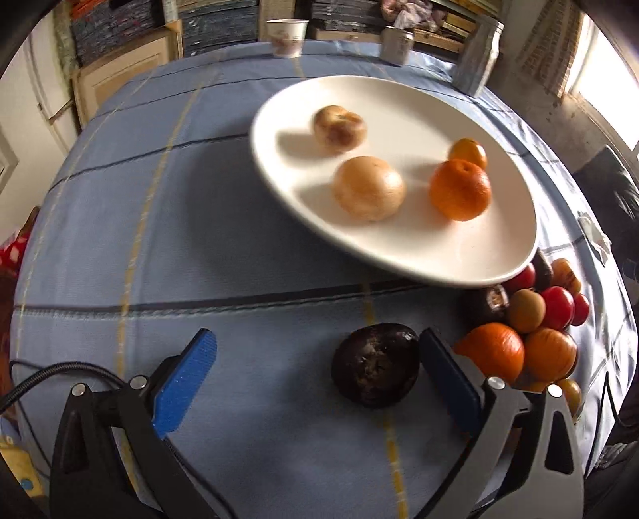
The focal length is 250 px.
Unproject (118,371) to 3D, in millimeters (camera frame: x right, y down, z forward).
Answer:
(-125, 68, 107)

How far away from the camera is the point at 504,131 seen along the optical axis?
290mm

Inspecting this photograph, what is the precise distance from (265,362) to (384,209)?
0.11m

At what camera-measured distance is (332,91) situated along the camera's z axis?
0.706ft

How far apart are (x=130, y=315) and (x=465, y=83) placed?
64.4cm

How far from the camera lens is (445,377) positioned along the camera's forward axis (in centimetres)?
8.1

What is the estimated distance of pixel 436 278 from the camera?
109mm

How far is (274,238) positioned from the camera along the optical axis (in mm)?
157

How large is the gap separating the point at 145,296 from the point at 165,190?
94 mm

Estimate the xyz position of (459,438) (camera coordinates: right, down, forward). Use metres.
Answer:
(0.087, 0.107, 0.101)

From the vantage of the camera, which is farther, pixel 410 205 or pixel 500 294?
pixel 410 205

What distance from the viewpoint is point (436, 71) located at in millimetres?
411

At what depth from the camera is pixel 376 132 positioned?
21.0 cm

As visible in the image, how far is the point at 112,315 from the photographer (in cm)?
12.2

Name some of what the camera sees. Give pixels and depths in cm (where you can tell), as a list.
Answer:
- white plate [399,256]
- table [120,224]: 15.4 cm
- dark purple fruit [376,365]: 10.4 cm

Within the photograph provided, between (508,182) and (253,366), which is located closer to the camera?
(253,366)

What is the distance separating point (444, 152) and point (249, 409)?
275 mm
